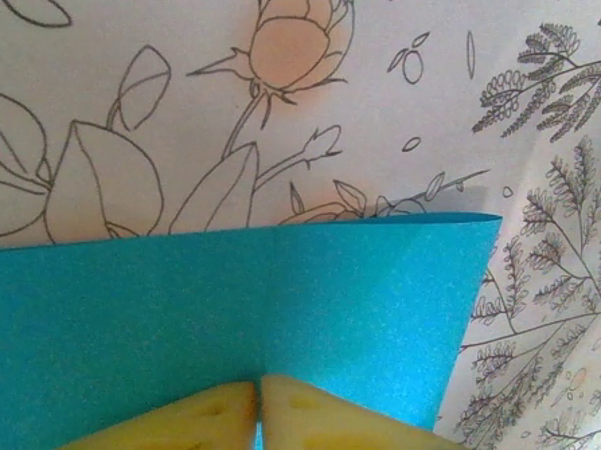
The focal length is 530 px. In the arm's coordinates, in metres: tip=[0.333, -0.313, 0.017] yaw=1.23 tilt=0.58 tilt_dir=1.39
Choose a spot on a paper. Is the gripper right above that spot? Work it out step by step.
Paper: pixel (214, 332)
Going straight down, the gripper lands at: (254, 402)
Gap right in the image: about -0.009 m
Gap up in the image: about 0.019 m
Image right, in the arm's axes = (cos(yaw), sin(yaw)) = (cos(1.23), sin(1.23)) = (0.334, 0.942)
Image up, in the arm's axes = (-sin(yaw), cos(yaw)) = (-0.942, 0.334)
Move = gap right * image right + gap up * image up = -0.009 * (0.334, 0.942) + 0.019 * (-0.942, 0.334) = (-0.021, -0.002) m
New position = tip + move = (0.333, -0.313) + (-0.021, -0.002) = (0.312, -0.315) m
Distance to move = sqrt((-0.021)^2 + (-0.002)^2) = 0.021 m
Lined up (within 0.02 m)? 0.021 >= 0.02, so no
